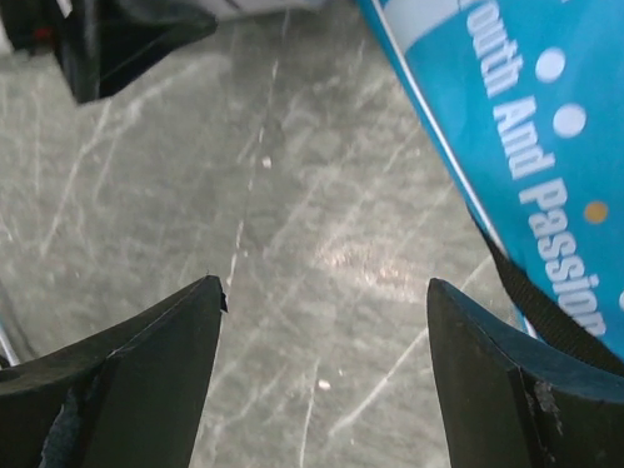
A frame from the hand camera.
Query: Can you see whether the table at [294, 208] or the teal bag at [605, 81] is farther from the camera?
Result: table
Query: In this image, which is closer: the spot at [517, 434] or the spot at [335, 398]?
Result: spot at [517, 434]
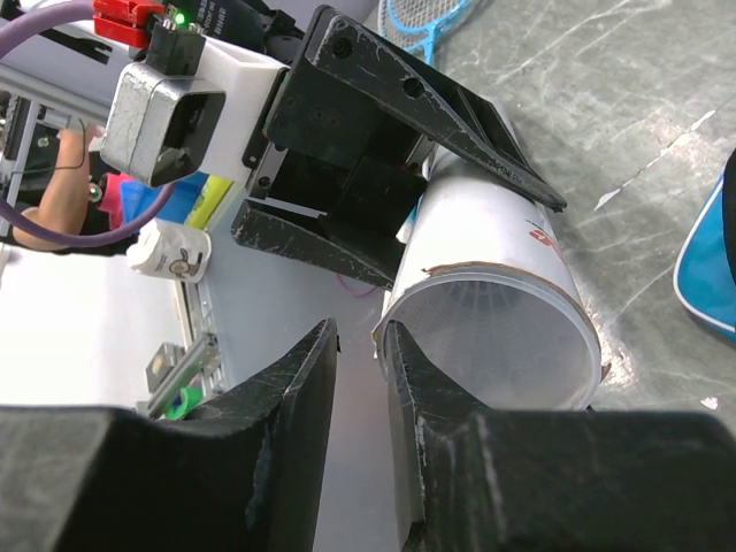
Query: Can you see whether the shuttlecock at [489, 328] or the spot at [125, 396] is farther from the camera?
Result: spot at [125, 396]
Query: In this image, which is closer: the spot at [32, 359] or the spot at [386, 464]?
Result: spot at [386, 464]
